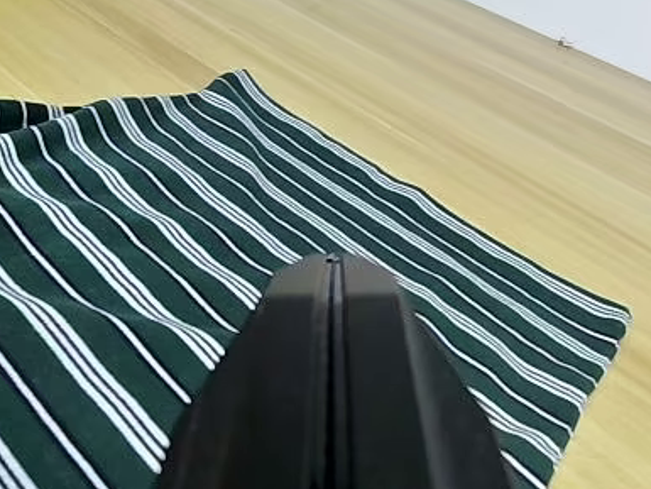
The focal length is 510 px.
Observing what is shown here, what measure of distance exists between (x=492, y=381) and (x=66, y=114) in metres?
0.259

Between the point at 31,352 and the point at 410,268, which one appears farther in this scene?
the point at 410,268

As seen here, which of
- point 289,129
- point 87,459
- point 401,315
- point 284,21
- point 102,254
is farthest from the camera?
point 284,21

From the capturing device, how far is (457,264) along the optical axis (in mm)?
277

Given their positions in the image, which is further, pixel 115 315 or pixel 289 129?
pixel 289 129

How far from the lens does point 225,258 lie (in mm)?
238

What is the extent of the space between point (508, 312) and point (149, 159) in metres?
0.205

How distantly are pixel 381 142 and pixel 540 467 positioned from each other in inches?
9.16

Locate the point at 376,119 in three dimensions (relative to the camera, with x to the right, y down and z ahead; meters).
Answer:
(0.039, -0.097, 0.389)

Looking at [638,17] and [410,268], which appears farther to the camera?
[638,17]

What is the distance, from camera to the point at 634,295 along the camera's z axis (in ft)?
0.969

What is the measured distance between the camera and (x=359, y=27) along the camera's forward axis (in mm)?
541

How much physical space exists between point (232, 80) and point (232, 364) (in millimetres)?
331

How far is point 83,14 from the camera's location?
15.51 inches

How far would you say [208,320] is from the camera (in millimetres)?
209

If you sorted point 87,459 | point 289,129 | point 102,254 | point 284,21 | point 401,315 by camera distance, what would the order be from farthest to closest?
point 284,21
point 289,129
point 102,254
point 87,459
point 401,315

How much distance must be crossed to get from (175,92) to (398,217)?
0.575ft

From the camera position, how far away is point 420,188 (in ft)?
1.075

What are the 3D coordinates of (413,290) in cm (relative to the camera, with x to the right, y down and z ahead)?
(4.3, 2.2, 25.3)

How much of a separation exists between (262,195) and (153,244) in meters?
0.072

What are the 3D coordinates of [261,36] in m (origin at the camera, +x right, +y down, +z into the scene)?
(-0.058, -0.187, 0.453)

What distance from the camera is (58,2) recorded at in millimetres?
398

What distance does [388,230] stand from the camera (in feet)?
0.936
